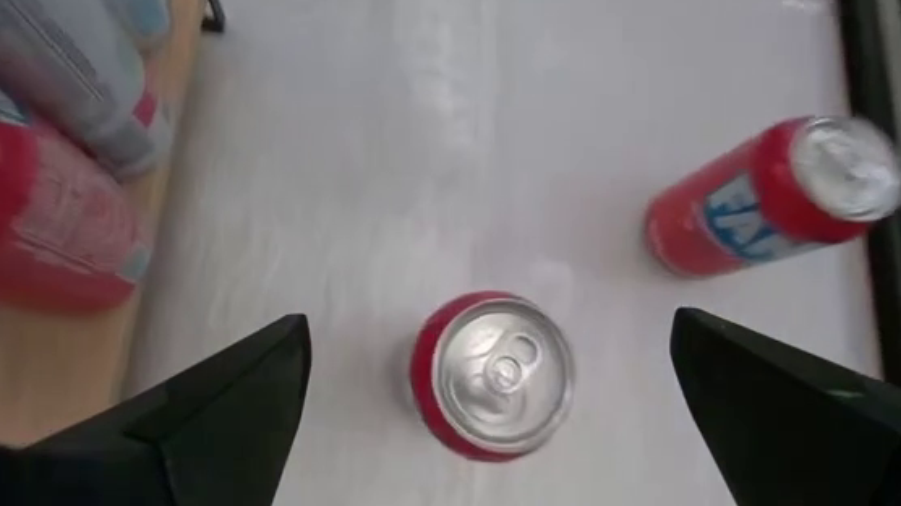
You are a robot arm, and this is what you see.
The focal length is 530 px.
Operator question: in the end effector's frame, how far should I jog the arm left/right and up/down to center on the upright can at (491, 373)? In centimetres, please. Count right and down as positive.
[1, 5]
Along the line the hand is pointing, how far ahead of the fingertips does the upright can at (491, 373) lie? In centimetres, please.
7
